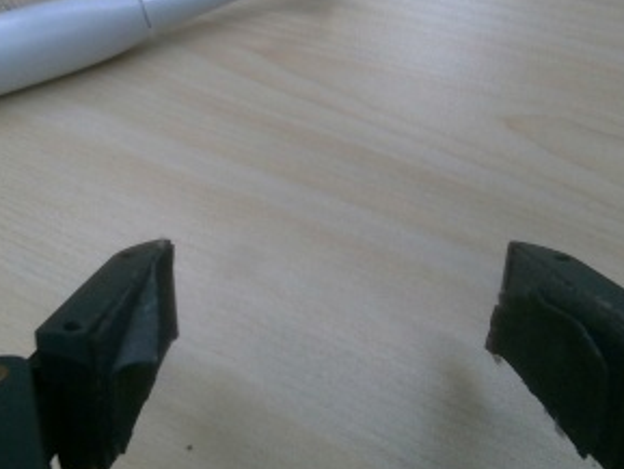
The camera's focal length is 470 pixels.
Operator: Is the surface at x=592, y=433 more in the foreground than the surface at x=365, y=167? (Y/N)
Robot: Y
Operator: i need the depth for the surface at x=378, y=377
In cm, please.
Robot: 12.2
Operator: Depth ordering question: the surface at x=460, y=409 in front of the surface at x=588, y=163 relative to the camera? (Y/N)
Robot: Y
